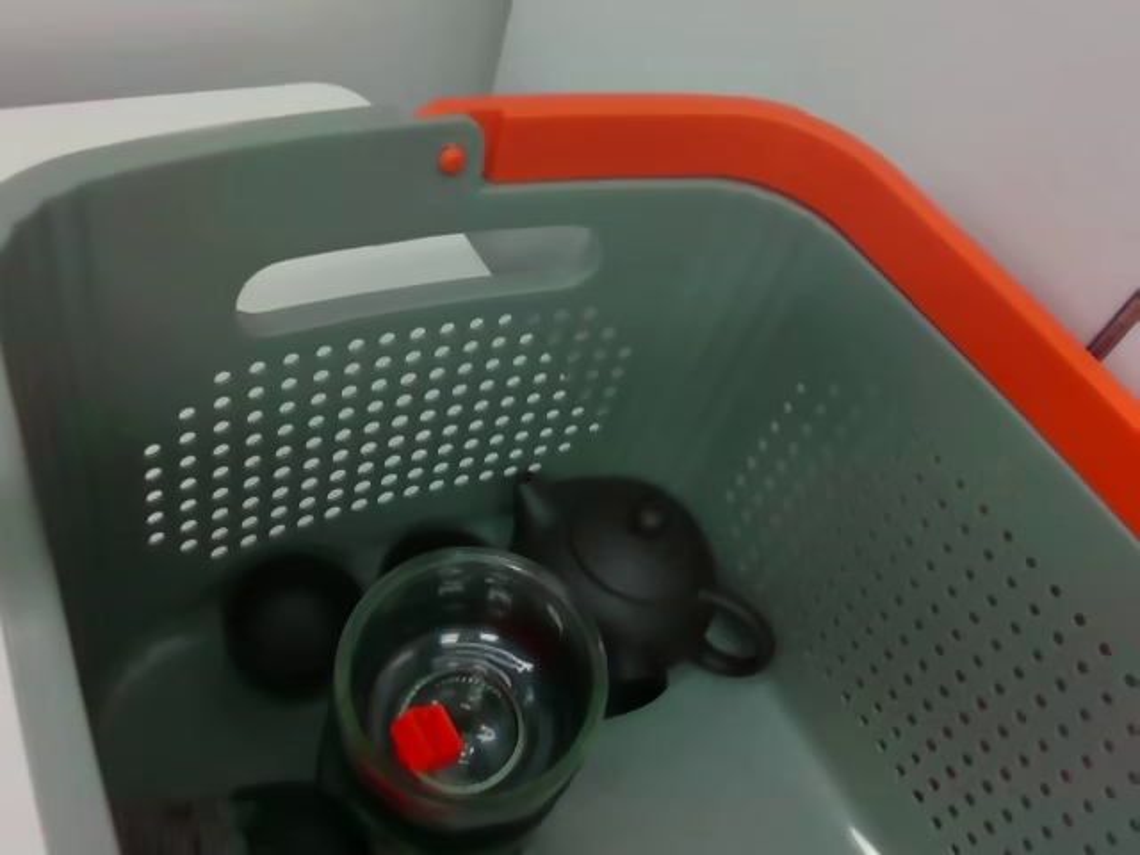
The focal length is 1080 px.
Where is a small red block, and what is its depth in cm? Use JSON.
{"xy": [430, 743], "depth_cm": 34.0}
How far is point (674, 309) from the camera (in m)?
0.372
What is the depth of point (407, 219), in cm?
30.6
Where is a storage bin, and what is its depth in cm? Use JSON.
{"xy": [773, 339], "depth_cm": 37.1}
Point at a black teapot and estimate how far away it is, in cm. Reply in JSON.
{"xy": [618, 538], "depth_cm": 38.7}
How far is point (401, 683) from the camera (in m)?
0.350
